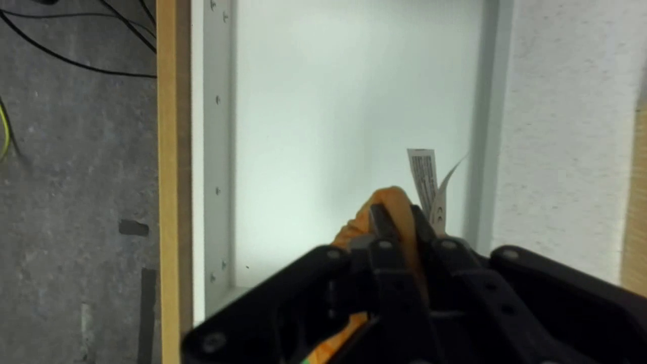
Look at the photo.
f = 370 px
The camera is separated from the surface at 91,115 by 44.8 in.
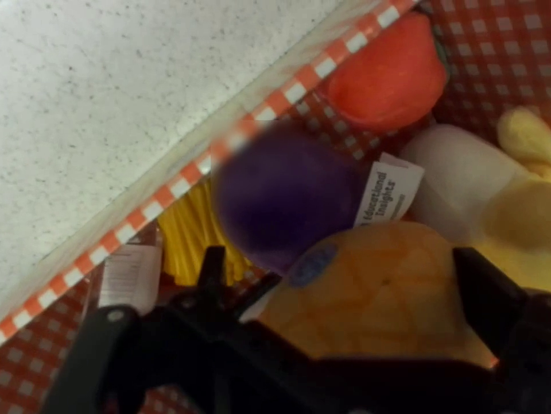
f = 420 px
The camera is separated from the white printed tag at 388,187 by 7.2 in.
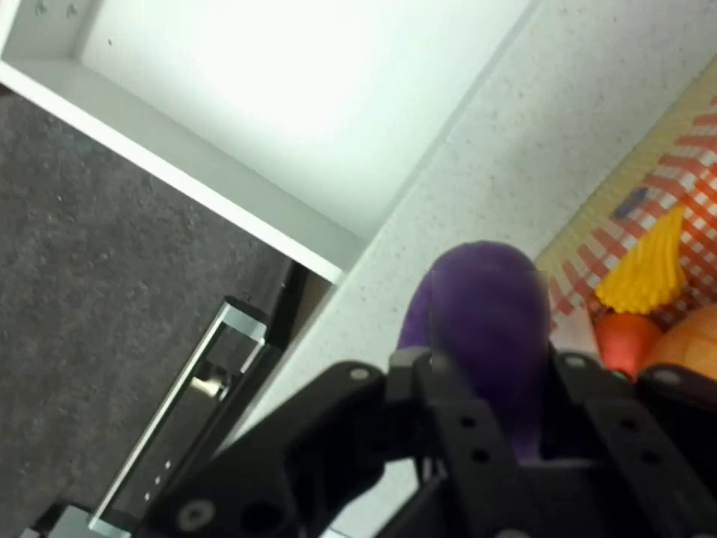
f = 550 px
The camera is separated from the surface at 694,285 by 12.5 in.
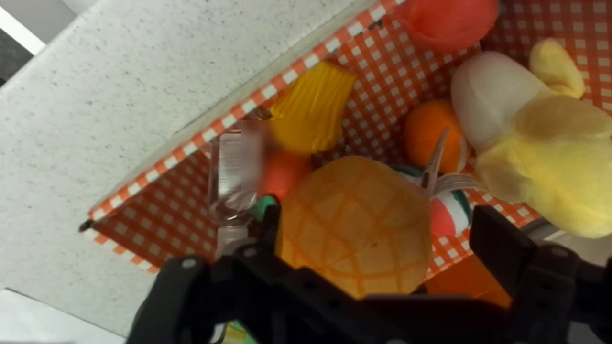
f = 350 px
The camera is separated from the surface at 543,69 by 8.1 in.
